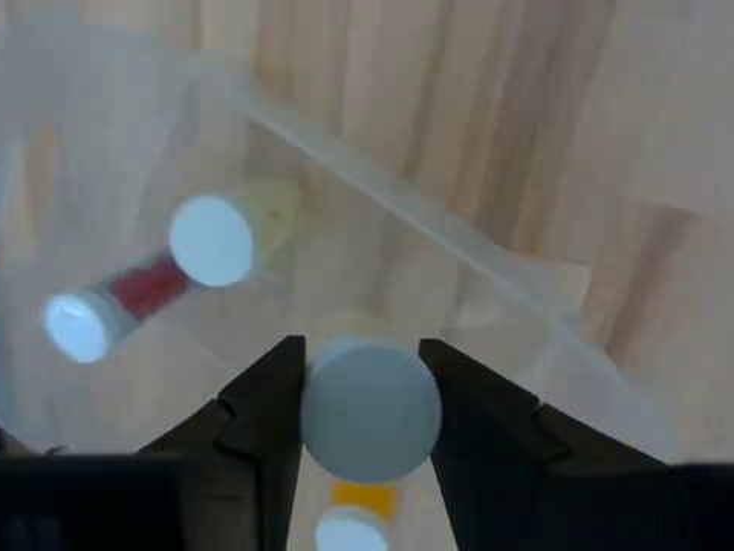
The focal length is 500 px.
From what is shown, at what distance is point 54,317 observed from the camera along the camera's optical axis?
158 millimetres

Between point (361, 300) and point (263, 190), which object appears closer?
point (263, 190)

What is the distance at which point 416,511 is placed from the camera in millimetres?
236

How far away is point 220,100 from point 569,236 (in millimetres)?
137

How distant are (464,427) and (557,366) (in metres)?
0.132

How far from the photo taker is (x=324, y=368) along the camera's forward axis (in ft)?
0.279

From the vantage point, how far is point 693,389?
19.4cm

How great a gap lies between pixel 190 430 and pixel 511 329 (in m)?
0.155

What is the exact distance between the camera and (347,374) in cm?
8.5

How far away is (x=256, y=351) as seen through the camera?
221 millimetres

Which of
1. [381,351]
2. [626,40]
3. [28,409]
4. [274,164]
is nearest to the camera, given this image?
[381,351]

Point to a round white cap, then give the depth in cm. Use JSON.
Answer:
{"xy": [402, 401], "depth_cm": 8.6}

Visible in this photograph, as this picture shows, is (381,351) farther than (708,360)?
No

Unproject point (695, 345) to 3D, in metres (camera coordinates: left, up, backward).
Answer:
(-0.119, -0.025, -0.188)

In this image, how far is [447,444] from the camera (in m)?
0.088

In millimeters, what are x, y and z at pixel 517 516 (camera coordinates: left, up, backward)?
(-20, -32, -66)

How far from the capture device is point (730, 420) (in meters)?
0.196

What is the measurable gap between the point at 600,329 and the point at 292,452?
14.7cm
